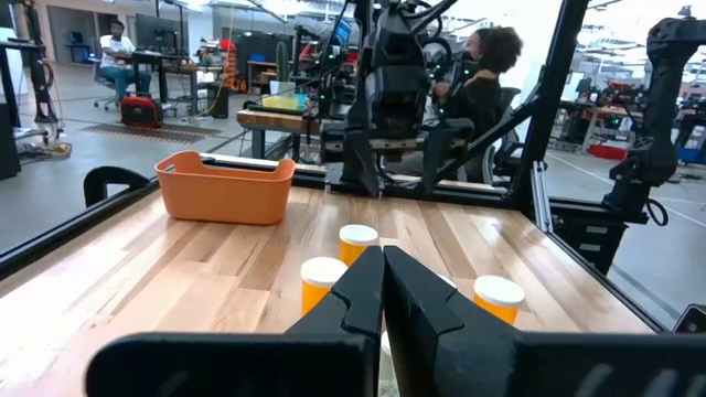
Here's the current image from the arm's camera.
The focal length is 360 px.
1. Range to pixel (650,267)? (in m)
2.52 m
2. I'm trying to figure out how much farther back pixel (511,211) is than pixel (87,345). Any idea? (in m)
0.45 m
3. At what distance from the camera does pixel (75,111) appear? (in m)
4.59 m
